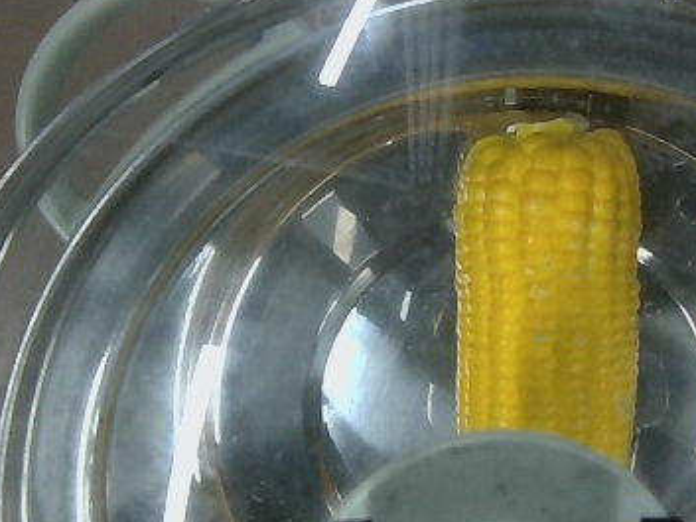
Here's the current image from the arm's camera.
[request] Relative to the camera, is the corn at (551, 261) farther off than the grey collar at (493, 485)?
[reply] Yes
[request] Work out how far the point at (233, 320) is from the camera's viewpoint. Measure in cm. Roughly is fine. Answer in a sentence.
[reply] The depth of the point at (233, 320) is 27 centimetres.
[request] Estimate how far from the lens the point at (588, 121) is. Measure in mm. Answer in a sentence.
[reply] Measured from the camera, the point at (588, 121) is 218 millimetres away.
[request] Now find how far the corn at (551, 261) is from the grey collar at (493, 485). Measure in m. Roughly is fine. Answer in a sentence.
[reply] The distance from the grey collar at (493, 485) to the corn at (551, 261) is 0.08 metres.
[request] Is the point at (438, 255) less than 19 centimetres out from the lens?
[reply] No
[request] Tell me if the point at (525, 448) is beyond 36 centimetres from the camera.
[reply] No
